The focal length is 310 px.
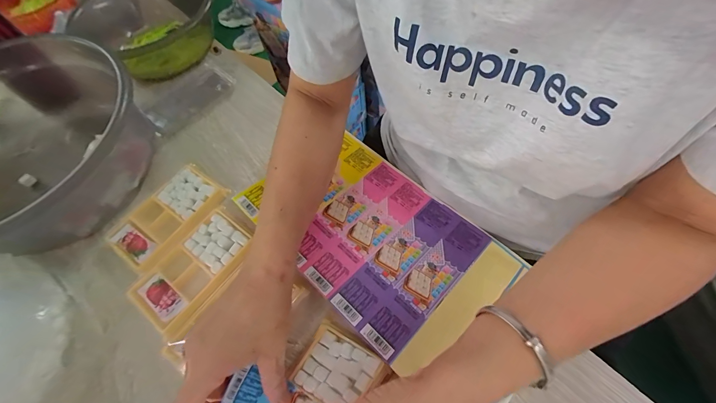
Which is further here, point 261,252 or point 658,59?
point 261,252

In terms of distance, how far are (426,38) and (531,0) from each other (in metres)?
0.07

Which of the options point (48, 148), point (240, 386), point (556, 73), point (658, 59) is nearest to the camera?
point (658, 59)

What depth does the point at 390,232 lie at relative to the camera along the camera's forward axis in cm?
34.5

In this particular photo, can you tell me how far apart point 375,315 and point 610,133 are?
22.7 cm

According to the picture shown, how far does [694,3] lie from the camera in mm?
121

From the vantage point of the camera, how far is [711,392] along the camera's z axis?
821mm

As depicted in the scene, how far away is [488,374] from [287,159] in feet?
0.77

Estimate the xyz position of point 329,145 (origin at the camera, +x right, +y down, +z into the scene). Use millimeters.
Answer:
(-31, -60, 333)

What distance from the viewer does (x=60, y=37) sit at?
40.4 cm

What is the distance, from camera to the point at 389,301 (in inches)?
11.94

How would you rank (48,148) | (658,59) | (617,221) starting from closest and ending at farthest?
(658,59)
(617,221)
(48,148)

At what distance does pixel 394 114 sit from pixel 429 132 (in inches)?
1.55

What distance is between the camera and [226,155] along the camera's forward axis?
42.6cm

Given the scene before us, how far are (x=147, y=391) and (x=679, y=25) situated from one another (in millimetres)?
460

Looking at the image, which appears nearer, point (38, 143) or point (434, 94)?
point (434, 94)

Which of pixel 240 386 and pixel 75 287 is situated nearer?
pixel 240 386

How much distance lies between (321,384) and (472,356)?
14.3 centimetres

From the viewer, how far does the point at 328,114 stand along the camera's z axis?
1.106ft

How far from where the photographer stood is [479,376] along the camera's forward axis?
0.631ft

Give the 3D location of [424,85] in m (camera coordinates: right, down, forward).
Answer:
(0.049, -0.086, 0.229)

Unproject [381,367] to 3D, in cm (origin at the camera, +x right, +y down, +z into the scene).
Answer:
(2.1, 14.7, 27.5)

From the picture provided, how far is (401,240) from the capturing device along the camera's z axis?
0.34 metres
